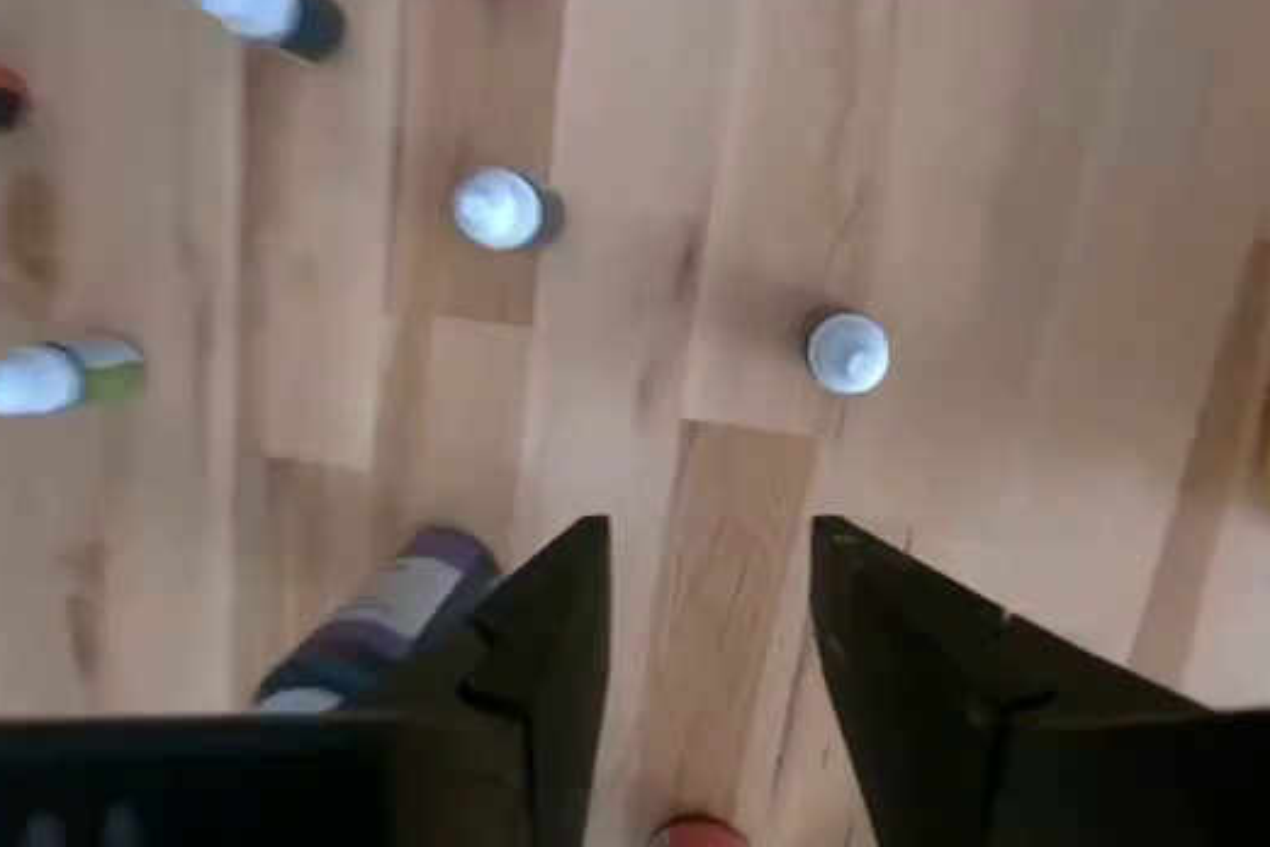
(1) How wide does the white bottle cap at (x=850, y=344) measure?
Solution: Roughly 0.019 meters.
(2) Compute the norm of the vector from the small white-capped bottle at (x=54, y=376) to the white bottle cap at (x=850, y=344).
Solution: Roughly 0.202 meters.
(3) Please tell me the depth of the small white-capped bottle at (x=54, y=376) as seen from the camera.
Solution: Roughly 0.204 meters.
